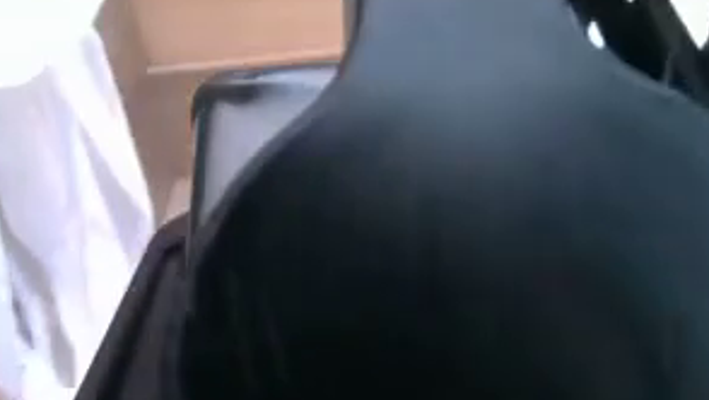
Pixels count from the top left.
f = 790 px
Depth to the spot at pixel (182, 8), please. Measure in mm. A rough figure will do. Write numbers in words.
Eight hundred fourteen millimetres.

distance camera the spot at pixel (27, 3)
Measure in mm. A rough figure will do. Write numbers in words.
Three hundred eighty-eight millimetres.

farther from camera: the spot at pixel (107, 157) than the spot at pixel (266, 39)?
No.

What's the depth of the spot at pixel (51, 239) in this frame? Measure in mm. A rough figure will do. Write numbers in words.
Five hundred thirty-nine millimetres.

